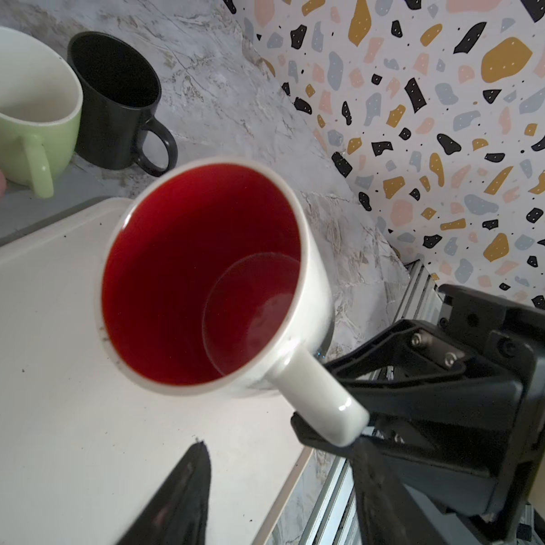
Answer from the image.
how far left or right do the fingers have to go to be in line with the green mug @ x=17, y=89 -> left 23.0 centimetres
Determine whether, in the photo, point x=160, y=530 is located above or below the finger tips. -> below
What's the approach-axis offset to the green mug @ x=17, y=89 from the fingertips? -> 25.5 centimetres
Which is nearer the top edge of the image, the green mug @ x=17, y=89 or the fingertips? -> the green mug @ x=17, y=89
